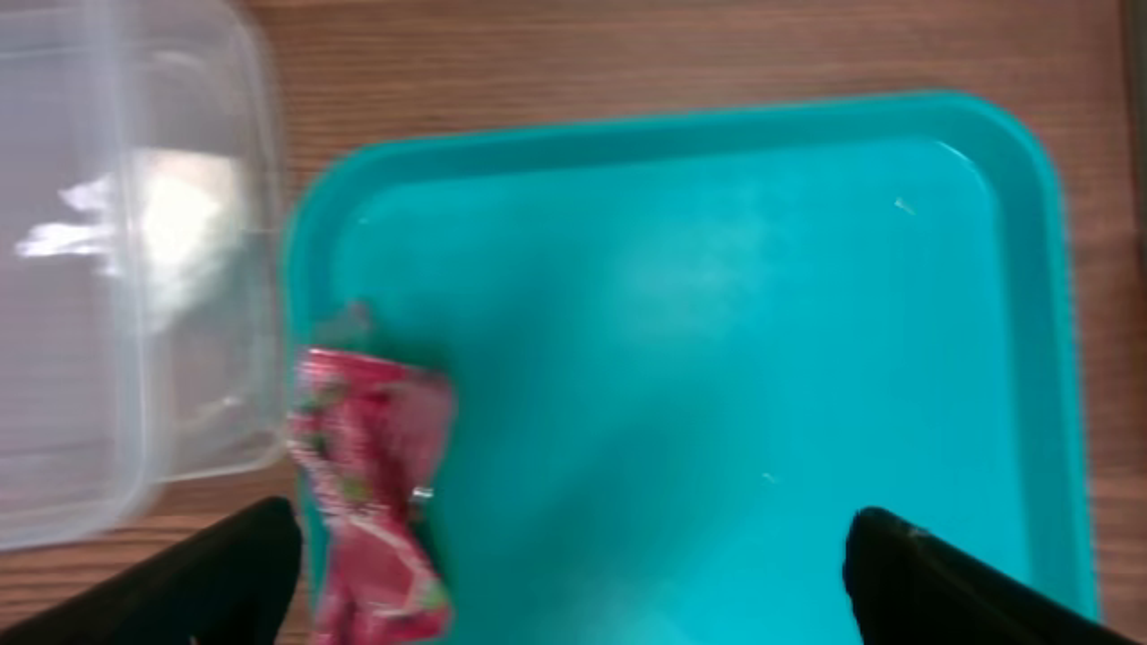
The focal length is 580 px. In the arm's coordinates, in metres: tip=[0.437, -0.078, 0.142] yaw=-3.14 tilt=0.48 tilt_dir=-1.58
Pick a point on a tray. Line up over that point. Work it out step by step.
Tray: pixel (735, 303)
Where the gripper would land: (568, 415)
Error right in the image: about 0.068 m
Error up in the image: about 0.047 m
Image right, in the arm's axes = (cos(yaw), sin(yaw)) = (cos(-3.14), sin(-3.14)) = (-1.000, -0.002)
Image up, in the arm's axes = (-sin(yaw), cos(yaw)) = (0.002, -1.000)
Move = error right * image right + error up * image up = 0.068 * (-1.000, -0.002) + 0.047 * (0.002, -1.000) = (-0.068, -0.047) m
Target = tip + move = (0.437, -0.078) + (-0.068, -0.047) = (0.369, -0.125) m
Distance to move = sqrt((-0.068)^2 + (-0.047)^2) = 0.083 m
Lined up before the move (within 0.02 m)? 0.083 >= 0.02, so no
